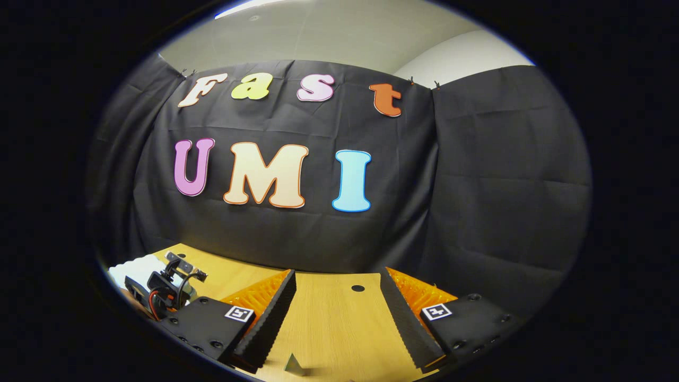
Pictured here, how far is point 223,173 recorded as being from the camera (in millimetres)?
605

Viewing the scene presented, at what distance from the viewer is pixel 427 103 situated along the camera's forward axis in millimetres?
802

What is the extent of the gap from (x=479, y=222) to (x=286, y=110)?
102.7cm

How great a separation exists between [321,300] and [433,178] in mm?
832

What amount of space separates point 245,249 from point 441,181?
1.017m

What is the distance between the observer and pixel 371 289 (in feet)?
2.011

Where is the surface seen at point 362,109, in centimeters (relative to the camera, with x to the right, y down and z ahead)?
(10.8, -48.2, 73.0)

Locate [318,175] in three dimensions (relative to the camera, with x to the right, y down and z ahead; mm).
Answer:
(-89, -96, 693)

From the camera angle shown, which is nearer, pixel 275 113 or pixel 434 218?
pixel 275 113

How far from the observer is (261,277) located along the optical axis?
1.927 ft

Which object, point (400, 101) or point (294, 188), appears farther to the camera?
point (400, 101)

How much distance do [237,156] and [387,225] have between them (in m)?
0.766

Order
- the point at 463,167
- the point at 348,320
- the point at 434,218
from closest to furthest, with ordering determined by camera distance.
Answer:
the point at 348,320 → the point at 463,167 → the point at 434,218

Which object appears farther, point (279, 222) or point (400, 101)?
point (400, 101)

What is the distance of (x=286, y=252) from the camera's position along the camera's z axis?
2.240 ft

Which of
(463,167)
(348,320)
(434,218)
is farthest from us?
(434,218)

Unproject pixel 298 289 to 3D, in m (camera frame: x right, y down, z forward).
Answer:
(-0.164, 0.423, 0.566)

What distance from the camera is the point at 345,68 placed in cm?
71.2

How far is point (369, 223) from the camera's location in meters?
0.726

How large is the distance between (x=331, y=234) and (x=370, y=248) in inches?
8.02

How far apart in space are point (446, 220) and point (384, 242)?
0.324 metres

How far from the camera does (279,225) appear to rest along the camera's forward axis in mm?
667

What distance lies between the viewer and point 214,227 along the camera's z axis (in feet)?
2.000
